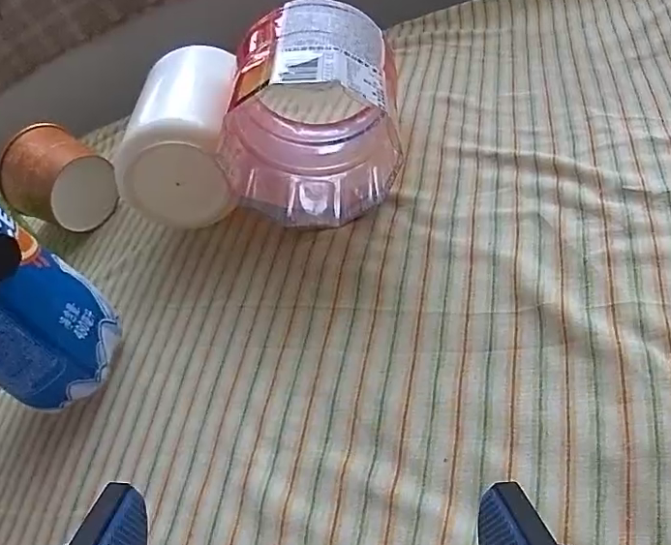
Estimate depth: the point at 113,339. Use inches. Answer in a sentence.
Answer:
Measured from the camera, the point at 113,339 is 10.2 in away.
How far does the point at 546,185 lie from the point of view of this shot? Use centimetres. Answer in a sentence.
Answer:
The point at 546,185 sits 24.3 cm from the camera.
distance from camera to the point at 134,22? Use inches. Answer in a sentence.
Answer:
The z-distance from the camera to the point at 134,22 is 21.2 in.
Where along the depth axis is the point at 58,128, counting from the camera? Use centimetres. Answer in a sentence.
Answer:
The estimated depth of the point at 58,128 from the camera is 39.6 cm.
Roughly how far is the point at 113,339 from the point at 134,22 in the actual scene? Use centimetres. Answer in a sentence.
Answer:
The point at 113,339 and the point at 134,22 sit about 40.9 cm from each other.
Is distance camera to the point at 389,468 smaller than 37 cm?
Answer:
Yes
